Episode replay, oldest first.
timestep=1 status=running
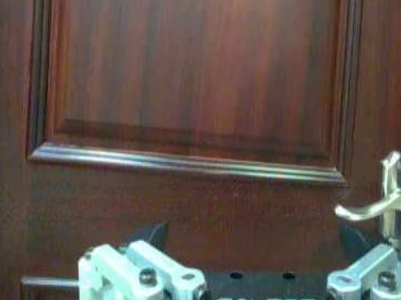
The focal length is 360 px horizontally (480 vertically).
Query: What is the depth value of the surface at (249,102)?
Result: 19.5in
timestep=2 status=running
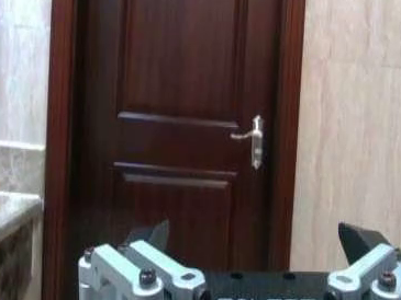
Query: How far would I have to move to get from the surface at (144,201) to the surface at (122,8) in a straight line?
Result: 20.7in
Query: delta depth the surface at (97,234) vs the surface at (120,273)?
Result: 46.6in
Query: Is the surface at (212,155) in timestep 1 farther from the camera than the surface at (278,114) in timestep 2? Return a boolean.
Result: false
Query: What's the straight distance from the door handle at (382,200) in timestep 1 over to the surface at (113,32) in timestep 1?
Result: 15.8in
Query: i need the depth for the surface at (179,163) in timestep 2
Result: 51.6in
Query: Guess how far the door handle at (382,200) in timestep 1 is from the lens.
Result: 18.1in
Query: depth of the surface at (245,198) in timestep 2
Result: 51.8in
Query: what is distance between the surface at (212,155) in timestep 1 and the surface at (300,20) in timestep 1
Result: 7.5in
